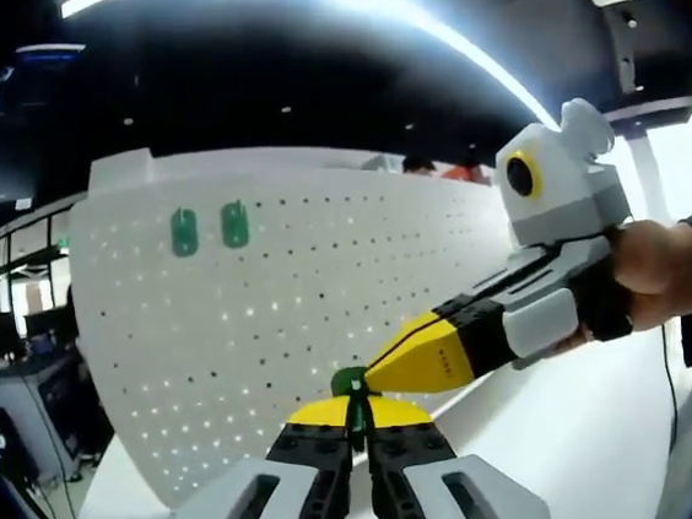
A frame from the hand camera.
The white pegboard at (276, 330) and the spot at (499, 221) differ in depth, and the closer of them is the white pegboard at (276, 330).
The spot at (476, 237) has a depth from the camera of forty-two centimetres.
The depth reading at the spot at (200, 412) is nineteen centimetres.
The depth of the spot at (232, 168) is two hundred fifty-three centimetres.
